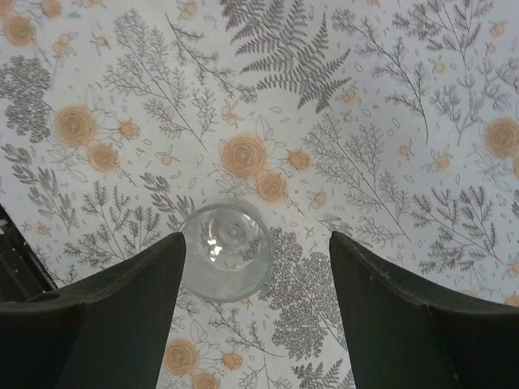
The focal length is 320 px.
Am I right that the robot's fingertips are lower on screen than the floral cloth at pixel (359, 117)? Yes.
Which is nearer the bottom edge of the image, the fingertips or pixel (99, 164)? The fingertips are closer to the bottom edge than pixel (99, 164).
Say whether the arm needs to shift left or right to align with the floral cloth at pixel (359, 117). Right for the floral cloth at pixel (359, 117).
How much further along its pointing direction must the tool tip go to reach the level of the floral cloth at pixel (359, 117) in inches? Roughly 7.3 in.
